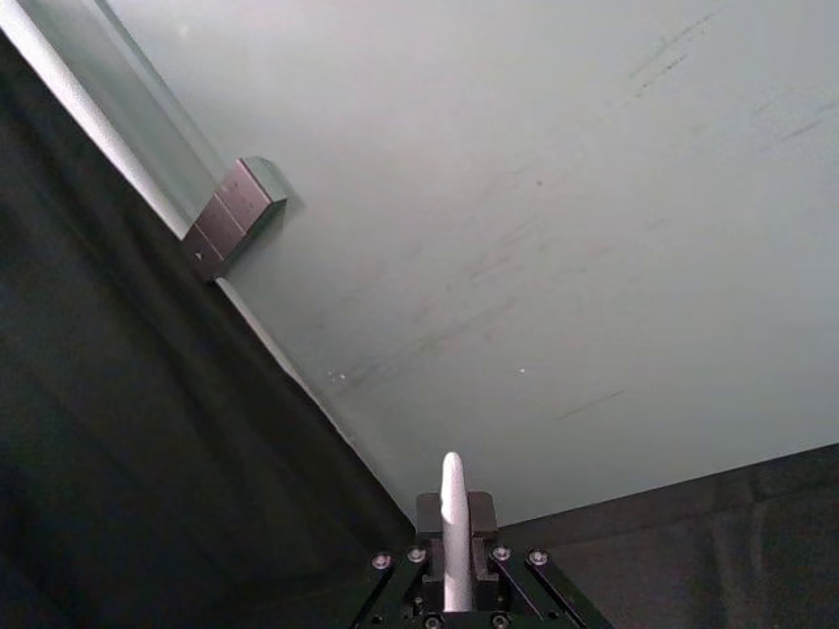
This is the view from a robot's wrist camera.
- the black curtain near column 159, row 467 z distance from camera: 896 mm.
